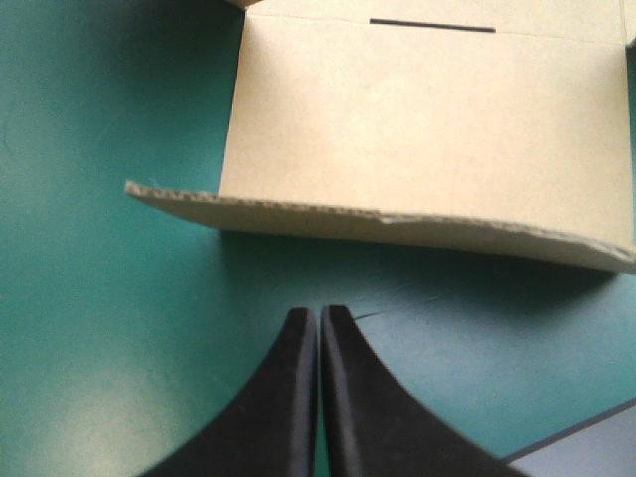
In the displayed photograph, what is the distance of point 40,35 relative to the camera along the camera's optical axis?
9.47 inches

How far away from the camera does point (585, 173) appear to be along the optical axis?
0.21 meters

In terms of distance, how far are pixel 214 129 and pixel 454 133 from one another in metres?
0.11

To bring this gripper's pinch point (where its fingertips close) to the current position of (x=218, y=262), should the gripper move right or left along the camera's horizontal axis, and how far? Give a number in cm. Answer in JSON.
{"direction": "left", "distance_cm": 4.2}

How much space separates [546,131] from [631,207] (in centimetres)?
4.7

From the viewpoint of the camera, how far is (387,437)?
66 mm

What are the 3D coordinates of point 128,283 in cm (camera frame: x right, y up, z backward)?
(-7.8, -2.9, -20.8)

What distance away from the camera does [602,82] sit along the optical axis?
226 mm

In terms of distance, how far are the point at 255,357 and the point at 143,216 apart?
7.8cm

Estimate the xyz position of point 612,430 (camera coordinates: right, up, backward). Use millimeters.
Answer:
(114, -83, -190)

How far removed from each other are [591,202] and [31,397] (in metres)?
0.24

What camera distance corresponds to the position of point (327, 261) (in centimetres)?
20.9

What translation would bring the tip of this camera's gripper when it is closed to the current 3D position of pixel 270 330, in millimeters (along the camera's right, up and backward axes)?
(-19, -16, -82)

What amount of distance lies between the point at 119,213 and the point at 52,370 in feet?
0.23

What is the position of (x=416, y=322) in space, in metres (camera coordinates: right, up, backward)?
(0.042, -0.044, -0.201)

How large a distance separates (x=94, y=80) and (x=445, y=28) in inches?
6.61

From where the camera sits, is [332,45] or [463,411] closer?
[463,411]

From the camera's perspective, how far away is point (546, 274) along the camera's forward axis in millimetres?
205

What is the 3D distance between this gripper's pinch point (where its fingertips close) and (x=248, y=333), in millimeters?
88

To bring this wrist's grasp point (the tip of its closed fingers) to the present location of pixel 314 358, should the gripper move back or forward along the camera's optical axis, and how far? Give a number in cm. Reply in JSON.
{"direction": "back", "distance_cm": 2.5}

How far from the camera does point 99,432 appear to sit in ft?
0.63

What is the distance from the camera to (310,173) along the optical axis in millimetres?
219

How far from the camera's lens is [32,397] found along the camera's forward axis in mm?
197
